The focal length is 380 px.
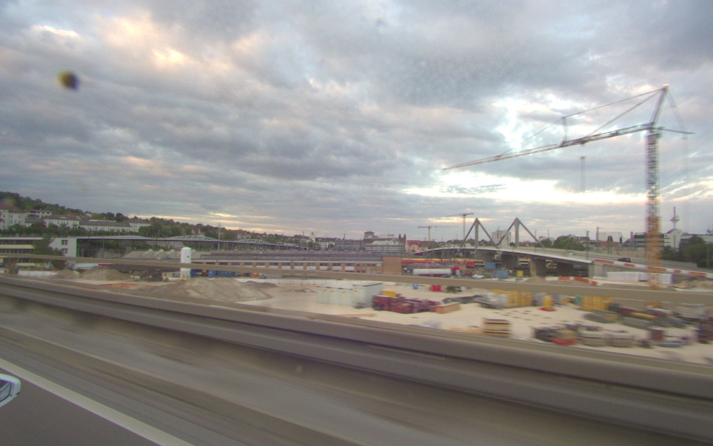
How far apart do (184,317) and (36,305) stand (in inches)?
1806

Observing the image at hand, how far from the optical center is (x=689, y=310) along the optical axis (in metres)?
53.5

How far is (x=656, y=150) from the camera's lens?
6012 centimetres

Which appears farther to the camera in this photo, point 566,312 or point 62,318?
point 566,312

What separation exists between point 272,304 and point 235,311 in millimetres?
10684

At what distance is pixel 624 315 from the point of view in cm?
4684

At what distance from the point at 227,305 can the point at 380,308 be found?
23199 mm

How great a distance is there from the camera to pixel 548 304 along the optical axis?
53.0 meters

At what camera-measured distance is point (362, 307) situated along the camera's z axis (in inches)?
2389

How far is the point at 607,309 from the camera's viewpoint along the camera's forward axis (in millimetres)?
52053

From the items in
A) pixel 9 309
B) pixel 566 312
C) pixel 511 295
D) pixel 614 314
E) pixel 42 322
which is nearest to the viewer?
pixel 42 322

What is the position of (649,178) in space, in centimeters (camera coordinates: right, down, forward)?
(4632, -672, 6018)

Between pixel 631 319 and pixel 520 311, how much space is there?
12761 millimetres

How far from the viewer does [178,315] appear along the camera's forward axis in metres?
49.1

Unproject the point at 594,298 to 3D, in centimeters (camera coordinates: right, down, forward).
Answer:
(3285, 1006, 5217)

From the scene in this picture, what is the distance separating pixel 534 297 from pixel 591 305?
7.27 metres

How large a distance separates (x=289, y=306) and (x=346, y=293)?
946 cm

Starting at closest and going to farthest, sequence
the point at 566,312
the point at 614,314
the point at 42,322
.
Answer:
the point at 42,322 → the point at 614,314 → the point at 566,312

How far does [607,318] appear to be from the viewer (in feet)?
145

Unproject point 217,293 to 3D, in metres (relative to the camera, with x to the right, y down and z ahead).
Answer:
(-23.10, 11.22, 62.09)

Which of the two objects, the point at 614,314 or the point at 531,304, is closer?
the point at 614,314

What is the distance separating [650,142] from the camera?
198 feet
